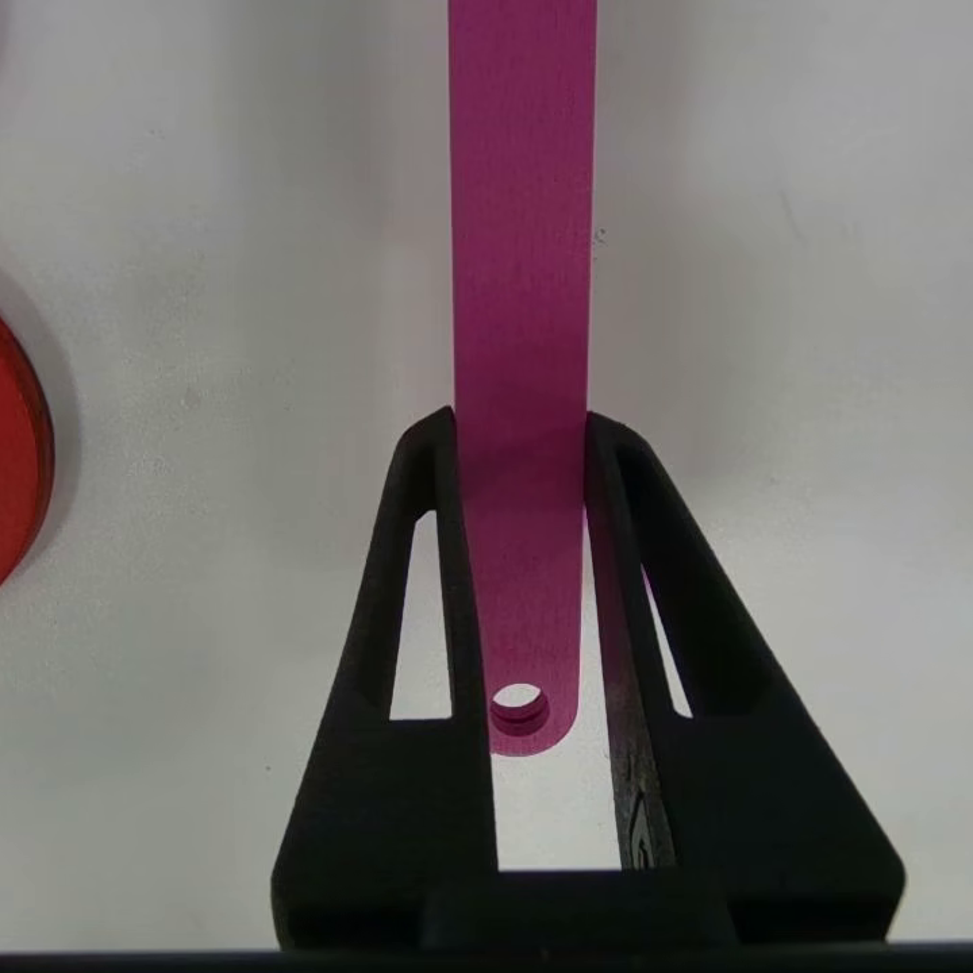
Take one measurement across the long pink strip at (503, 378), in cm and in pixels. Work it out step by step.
True size ≈ 1.7 cm
Edge pixels: (454, 378), (587, 378)
Size in pixels = 587 − 454 = 133 px
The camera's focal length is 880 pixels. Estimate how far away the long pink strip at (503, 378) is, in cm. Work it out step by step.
Distance = focal length × true size ÷ size in pixels = 880 × 1.7 ÷ 133 = 11.2 cm
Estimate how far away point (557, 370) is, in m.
0.115
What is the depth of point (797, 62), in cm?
13.8
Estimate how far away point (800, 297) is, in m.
0.150
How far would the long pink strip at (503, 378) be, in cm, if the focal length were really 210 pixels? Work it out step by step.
Distance = focal length × true size ÷ size in pixels = 210 × 1.7 ÷ 133 = 2.7 cm
